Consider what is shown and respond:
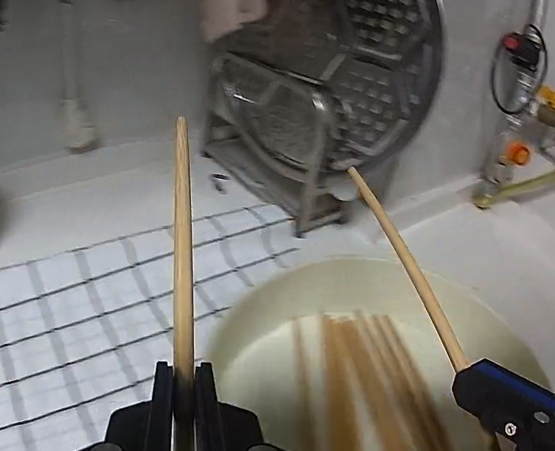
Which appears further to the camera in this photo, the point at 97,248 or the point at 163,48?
the point at 163,48

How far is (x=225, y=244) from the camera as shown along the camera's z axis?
41.9 centimetres

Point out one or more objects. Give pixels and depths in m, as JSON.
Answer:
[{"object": "basin", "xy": [507, 332], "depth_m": 0.314}]

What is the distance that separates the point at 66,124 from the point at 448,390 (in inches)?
19.57

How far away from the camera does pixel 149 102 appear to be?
514 mm

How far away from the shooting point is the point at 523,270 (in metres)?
0.542

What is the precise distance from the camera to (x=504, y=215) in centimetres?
65.1

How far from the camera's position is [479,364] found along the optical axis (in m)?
0.156

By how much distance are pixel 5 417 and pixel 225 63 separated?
0.472 metres

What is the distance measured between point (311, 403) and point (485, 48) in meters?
0.479

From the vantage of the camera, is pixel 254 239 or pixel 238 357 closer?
pixel 238 357

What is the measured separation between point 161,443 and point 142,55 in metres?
0.493

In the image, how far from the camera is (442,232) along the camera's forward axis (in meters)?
0.565

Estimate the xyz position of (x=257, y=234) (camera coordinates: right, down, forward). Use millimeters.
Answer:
(-21, 10, 436)

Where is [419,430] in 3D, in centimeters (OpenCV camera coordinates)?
(11.9, 15.2, 28.0)

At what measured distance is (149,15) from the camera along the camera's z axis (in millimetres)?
444

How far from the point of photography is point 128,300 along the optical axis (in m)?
0.355

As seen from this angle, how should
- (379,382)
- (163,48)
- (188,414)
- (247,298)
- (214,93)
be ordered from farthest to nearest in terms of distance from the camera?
(214,93) → (163,48) → (379,382) → (247,298) → (188,414)
